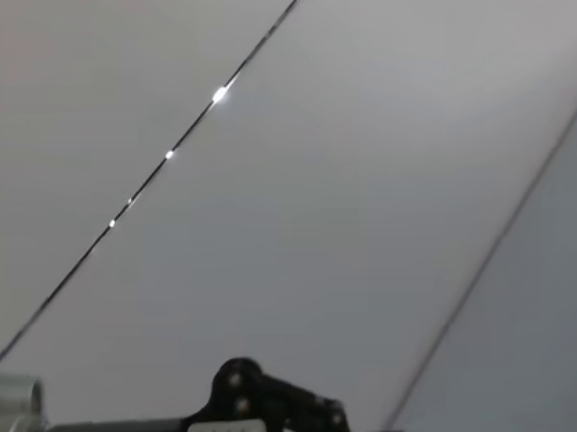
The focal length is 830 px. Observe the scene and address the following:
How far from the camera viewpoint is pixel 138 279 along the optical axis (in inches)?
31.27

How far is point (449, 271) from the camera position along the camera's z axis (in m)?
0.927

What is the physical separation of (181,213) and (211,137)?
3.31 inches

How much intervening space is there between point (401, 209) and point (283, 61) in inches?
8.06

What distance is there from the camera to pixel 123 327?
783 mm

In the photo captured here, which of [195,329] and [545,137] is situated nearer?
[195,329]

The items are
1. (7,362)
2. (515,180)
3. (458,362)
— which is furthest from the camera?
(515,180)

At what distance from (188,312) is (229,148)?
0.560ft

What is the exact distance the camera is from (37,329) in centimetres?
75.1

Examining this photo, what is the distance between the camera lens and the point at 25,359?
743 millimetres

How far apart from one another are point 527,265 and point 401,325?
14.8 centimetres

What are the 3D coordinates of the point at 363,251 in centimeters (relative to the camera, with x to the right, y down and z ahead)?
(8.0, 3.8, 89.1)

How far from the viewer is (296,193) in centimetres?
87.0

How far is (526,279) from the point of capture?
87.8 centimetres

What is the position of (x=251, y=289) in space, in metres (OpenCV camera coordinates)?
(-0.037, 0.074, 0.839)

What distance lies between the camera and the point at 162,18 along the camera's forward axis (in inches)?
32.46

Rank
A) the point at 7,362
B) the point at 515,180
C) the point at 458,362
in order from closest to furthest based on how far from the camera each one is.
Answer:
the point at 7,362 → the point at 458,362 → the point at 515,180

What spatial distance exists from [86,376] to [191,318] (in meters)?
0.112

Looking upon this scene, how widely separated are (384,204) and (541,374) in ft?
0.805

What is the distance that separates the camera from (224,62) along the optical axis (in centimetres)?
85.0

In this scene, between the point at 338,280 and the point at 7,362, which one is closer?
the point at 7,362

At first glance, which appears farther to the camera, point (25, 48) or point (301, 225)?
point (301, 225)

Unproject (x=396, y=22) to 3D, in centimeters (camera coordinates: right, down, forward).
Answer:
(12.2, -21.7, 94.2)
